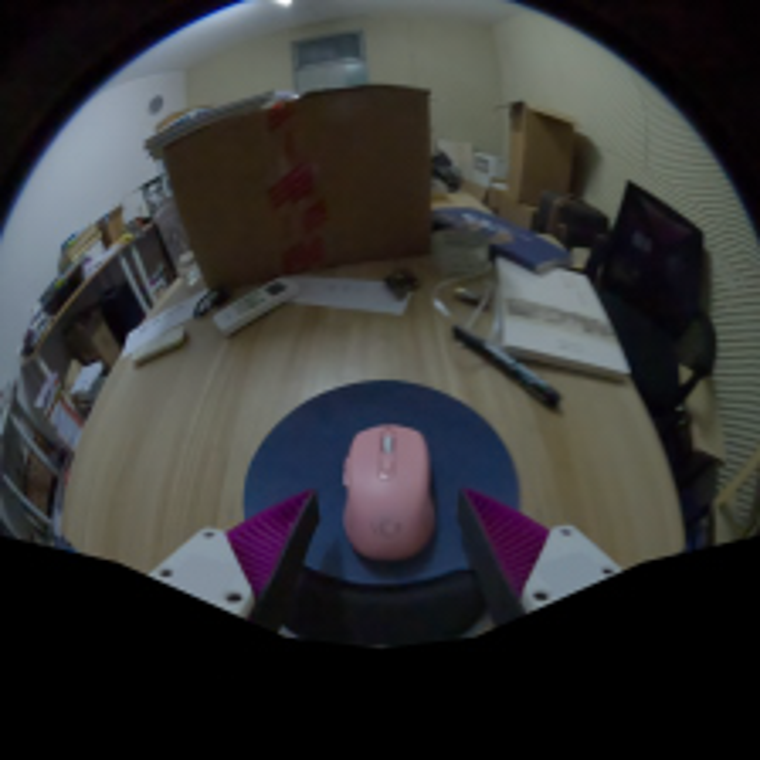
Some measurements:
How far should the jaws open to grab the mouse in inches?
Answer:
2.1 inches, roughly.
If I'm looking through this camera, how far away is the mouse in inches?
Answer:
The mouse sits about 6.8 inches away.
